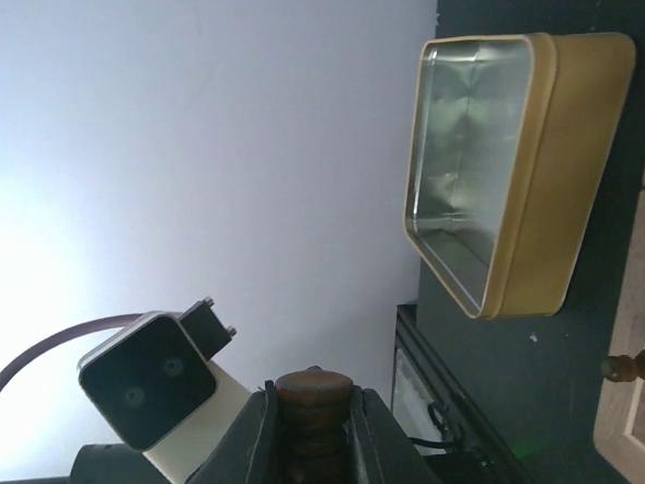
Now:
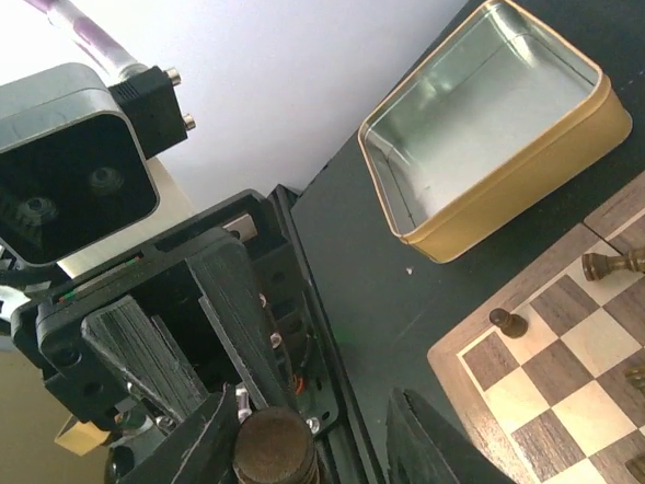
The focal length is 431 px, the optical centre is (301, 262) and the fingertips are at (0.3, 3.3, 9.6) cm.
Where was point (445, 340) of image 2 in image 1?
[600, 417]
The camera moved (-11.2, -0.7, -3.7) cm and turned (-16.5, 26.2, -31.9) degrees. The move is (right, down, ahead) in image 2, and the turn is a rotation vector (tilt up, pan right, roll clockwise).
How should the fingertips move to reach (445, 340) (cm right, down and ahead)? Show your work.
Match in image 1: (600, 417)
Lens distortion: small
With the camera's turn undone = (600, 417) rotated by (16.5, -26.2, 31.9) degrees = (295, 337)
Disparity in x = 295 - 445 = -150 px
Pixels from centre = 295 - 301 = -6 px
Depth = (focal length * move right - pixels from centre * move ahead) / disparity = (431 * (-11.2) - (-6) * (-3.7)) / (-150) = (-4827.2 - 22.2) / (-150) = -4849.4 / (-150) = 32.3 cm
Right of the camera = (x - centre x) * depth / focal length = (445 - 301) * 32.3 / 431 = 10.8 cm
Down from the camera = (y - centre y) * depth / focal length = (340 - 262) * 32.3 / 431 = 5.8 cm
From the fingertips = (right, down, depth) - fingertips = (10.8, 5.8, 32.3) - (0.3, 3.3, 9.6) = (10.5, 2.5, 22.7) cm
Would the fingertips close on that exact spot? no
